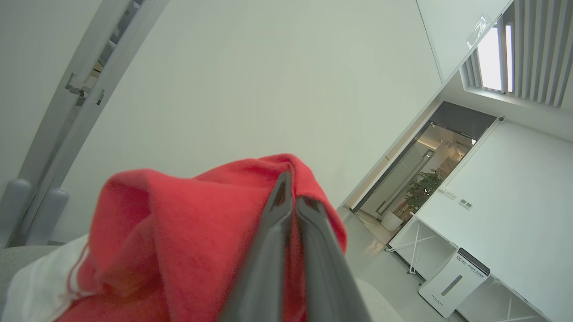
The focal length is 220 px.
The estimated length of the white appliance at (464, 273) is two feet.
